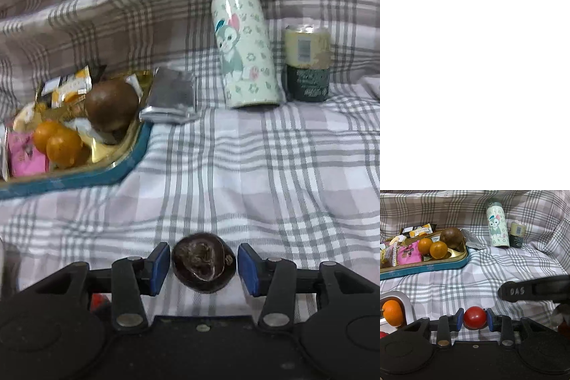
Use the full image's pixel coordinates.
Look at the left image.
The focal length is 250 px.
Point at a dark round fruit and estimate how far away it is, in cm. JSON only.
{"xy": [203, 267], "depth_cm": 13.2}
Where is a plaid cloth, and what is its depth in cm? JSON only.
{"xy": [299, 175], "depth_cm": 20.8}
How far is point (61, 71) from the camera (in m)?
0.348
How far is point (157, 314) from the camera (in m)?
0.152
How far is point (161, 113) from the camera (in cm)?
25.8
